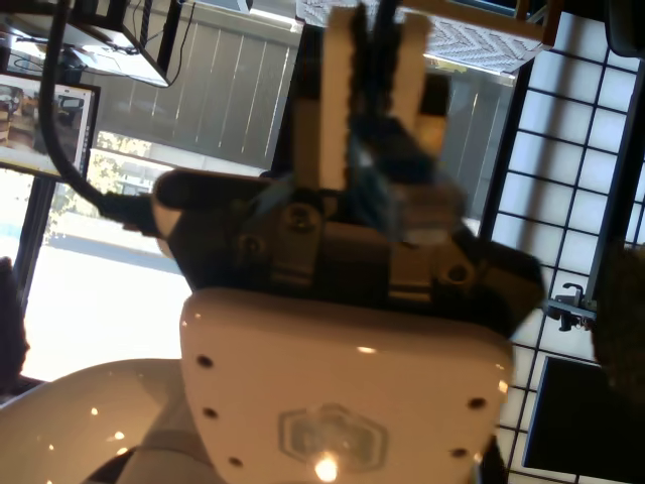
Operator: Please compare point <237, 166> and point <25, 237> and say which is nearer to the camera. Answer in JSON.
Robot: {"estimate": "point <25, 237>"}
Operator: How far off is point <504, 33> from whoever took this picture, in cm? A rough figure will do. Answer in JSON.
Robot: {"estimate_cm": 190}
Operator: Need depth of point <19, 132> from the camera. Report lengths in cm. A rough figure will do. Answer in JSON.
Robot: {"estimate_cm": 180}
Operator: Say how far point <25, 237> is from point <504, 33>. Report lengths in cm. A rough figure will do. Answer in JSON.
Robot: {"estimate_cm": 195}
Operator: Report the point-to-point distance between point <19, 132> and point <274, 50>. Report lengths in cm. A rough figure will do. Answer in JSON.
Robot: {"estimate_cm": 141}
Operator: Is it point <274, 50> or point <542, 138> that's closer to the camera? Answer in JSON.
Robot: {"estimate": "point <542, 138>"}
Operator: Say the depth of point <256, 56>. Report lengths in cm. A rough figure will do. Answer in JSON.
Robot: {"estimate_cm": 290}
